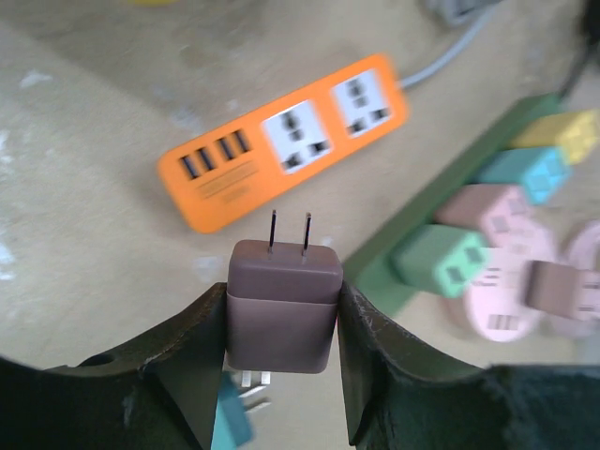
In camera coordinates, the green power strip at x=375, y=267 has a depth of twenty-five centimetres.
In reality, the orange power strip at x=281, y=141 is five centimetres wide.
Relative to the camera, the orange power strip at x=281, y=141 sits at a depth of twenty-one centimetres.
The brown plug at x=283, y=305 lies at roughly twelve centimetres from the camera.
